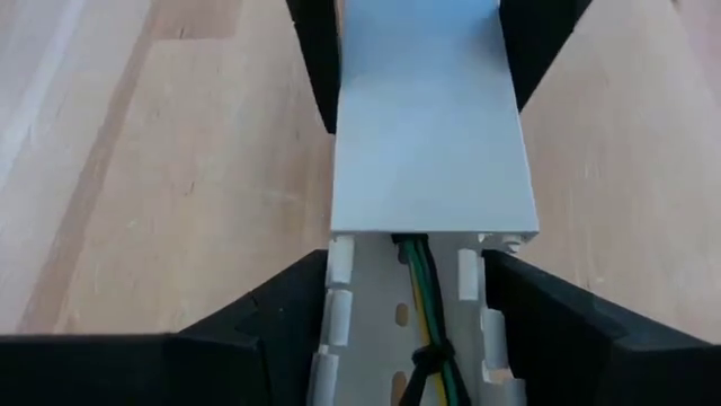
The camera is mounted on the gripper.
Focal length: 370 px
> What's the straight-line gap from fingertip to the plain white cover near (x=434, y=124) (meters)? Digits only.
0.045
